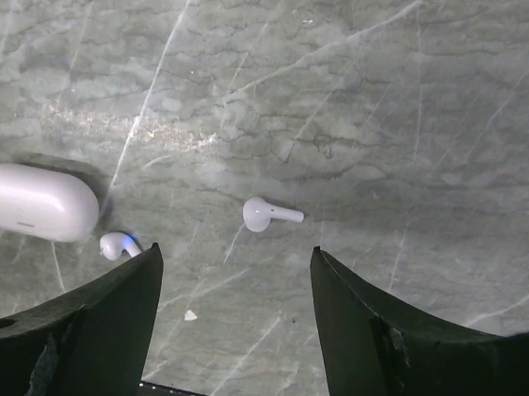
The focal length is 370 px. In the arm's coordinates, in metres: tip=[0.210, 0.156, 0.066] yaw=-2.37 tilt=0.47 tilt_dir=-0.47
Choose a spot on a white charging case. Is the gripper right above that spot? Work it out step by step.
White charging case: at (47, 204)
Where the gripper would land: (255, 203)
Gap right in the image ~ -0.105 m
Gap up in the image ~ 0.003 m
Image right, in the arm's axes = (cos(yaw), sin(yaw)) = (cos(-2.37), sin(-2.37)) = (-0.717, -0.697)
Image up, in the arm's axes = (-sin(yaw), cos(yaw)) = (0.697, -0.717)
Move = gap right * image right + gap up * image up = -0.105 * (-0.717, -0.697) + 0.003 * (0.697, -0.717) = (0.077, 0.071) m
Target = tip + move = (0.210, 0.156) + (0.077, 0.071) = (0.287, 0.227) m
Distance to move = sqrt(0.077**2 + 0.071**2) = 0.105 m
Lined up (within 0.02 m)? 0.105 >= 0.02, so no
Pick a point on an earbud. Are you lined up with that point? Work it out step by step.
Earbud: at (114, 242)
Where the gripper would land: (255, 203)
Gap right in the image ~ -0.081 m
Gap up in the image ~ -0.026 m
Image right, in the arm's axes = (cos(yaw), sin(yaw)) = (cos(-2.37), sin(-2.37)) = (-0.717, -0.697)
Image up, in the arm's axes = (-sin(yaw), cos(yaw)) = (0.697, -0.717)
Move = gap right * image right + gap up * image up = -0.081 * (-0.717, -0.697) + (-0.026) * (0.697, -0.717) = (0.040, 0.075) m
Target = tip + move = (0.210, 0.156) + (0.040, 0.075) = (0.250, 0.231) m
Distance to move = sqrt(0.040**2 + 0.075**2) = 0.085 m
Lined up (within 0.02 m)? 0.085 >= 0.02, so no
